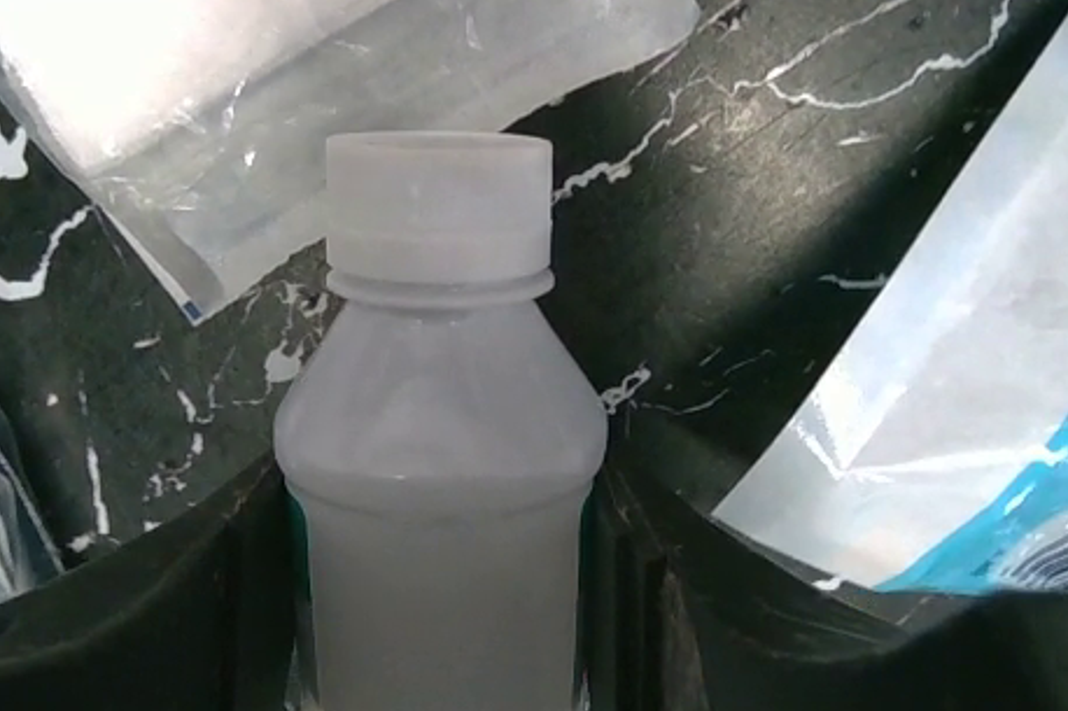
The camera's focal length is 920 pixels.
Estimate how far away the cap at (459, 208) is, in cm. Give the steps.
True size ≈ 2.7 cm
Edge pixels: (329, 208), (549, 208)
Size in pixels = 549 - 329 = 220 px
Distance = focal length * true size / size in pixels = 920 * 2.7 / 220 = 11.3 cm
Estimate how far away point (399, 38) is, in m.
0.13
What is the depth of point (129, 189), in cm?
14.1
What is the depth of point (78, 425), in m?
0.16
